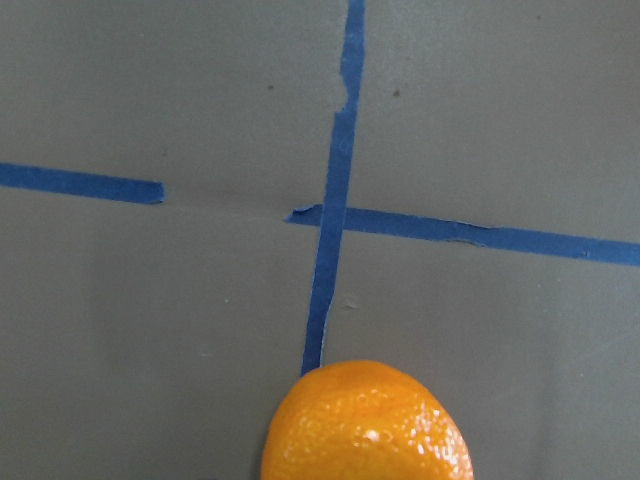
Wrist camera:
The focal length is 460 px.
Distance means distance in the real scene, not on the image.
**Question:** What's the spatial distance between the point at 319,275 and the point at 108,38?
**Answer:** approximately 13.5 centimetres

**Question:** Quick one: the point at 283,433 or the point at 465,275, which is farther out from the camera?
**Answer:** the point at 465,275

**Question:** In this picture, how far from the camera is the point at 21,344?
**Answer:** approximately 19.0 centimetres

**Question:** Can you tell how far the point at 319,275 is from the camera?
**Answer:** approximately 19.8 centimetres

**Question:** how far away is the point at 299,338 from the camera in this shot
**Answer:** approximately 19.6 centimetres

**Question:** Report the point-to-point distance between the point at 586,110 and the point at 465,275.
**Answer:** approximately 9.3 centimetres

**Question:** Camera-to-point at 586,110 range?
**Answer:** approximately 20.8 centimetres

**Question:** What's the camera's distance to the point at 108,38?
**Answer:** approximately 19.7 centimetres

